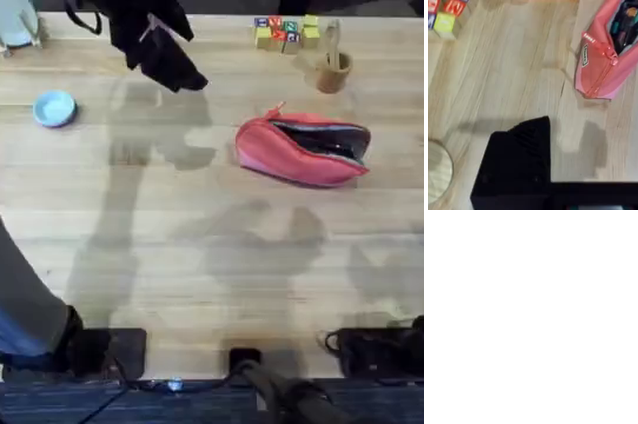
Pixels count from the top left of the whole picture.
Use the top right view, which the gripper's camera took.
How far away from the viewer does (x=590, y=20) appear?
41.8cm

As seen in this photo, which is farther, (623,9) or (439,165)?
(623,9)

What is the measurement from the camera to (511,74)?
1.289 feet

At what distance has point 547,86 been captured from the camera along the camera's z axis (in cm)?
39.1

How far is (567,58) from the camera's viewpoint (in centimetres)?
40.2

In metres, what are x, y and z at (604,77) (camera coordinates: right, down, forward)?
(0.109, -0.042, 0.318)

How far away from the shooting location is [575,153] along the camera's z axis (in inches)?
14.50

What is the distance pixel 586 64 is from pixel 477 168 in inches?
9.95

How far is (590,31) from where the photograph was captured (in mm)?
346

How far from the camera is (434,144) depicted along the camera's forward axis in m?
0.36

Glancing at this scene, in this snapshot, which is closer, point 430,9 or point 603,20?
point 603,20

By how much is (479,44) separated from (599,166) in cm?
31.0

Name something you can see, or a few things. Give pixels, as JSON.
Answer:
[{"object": "bag", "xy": [618, 46]}]

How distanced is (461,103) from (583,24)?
0.28 meters

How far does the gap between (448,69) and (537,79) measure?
0.16 m

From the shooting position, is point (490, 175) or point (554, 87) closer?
point (490, 175)

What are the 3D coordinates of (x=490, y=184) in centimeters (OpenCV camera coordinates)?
(-2.0, 3.8, 10.3)

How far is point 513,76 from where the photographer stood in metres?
0.39
